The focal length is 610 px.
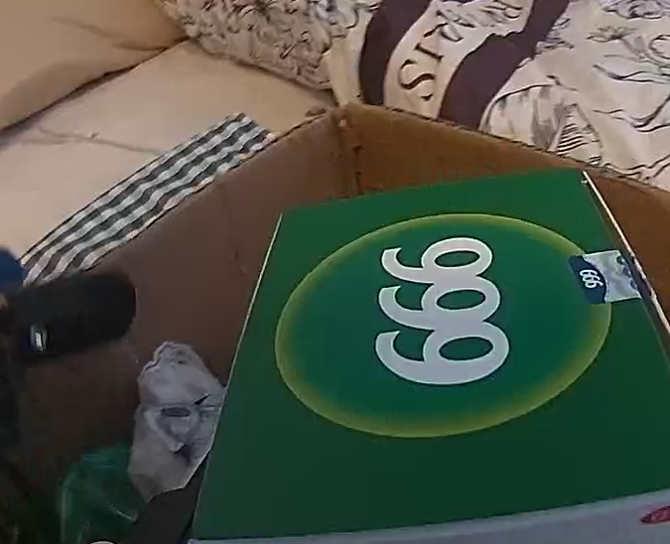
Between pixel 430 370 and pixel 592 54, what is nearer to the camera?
pixel 430 370

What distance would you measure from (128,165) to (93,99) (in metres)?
0.201

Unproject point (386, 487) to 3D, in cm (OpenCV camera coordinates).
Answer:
(0.6, 3.0, 8.2)

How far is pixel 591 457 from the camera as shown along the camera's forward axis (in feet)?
0.248

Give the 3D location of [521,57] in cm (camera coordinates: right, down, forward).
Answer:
(14.0, -16.8, 44.0)

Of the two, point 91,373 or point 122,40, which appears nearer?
point 91,373

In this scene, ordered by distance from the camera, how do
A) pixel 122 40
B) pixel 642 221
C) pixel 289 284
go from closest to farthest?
pixel 289 284, pixel 642 221, pixel 122 40

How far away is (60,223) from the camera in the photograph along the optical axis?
508mm

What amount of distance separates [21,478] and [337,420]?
0.198m

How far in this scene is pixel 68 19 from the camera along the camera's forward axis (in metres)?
0.702

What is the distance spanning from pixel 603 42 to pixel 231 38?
1.265ft

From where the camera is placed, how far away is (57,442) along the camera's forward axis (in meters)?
0.236

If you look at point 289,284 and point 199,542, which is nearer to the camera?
point 199,542

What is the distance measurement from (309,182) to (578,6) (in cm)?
37.7

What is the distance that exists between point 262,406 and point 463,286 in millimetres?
42

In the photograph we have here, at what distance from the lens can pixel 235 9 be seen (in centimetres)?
58.8

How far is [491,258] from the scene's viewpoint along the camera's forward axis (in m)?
0.114

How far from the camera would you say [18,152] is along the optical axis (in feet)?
2.068

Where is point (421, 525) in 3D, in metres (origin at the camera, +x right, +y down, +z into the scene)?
(0.010, 0.034, 0.076)

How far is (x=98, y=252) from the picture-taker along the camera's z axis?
460 mm

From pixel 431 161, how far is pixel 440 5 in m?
0.234

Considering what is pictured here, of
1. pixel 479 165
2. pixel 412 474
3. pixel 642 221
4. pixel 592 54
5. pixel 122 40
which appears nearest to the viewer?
pixel 412 474

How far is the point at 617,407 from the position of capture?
80 mm
